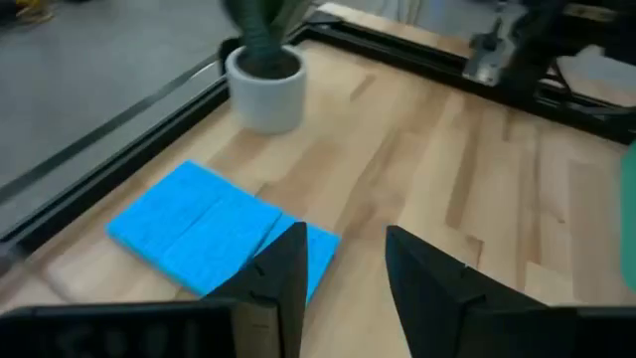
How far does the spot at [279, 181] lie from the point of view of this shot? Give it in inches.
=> 15.3 inches
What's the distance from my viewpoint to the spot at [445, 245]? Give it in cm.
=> 34.8 centimeters
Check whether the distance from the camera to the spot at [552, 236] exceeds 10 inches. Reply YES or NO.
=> YES
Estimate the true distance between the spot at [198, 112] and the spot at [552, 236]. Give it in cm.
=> 47.3 centimeters
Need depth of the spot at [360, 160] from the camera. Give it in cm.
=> 42.7 centimeters
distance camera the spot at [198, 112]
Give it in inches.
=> 17.1 inches
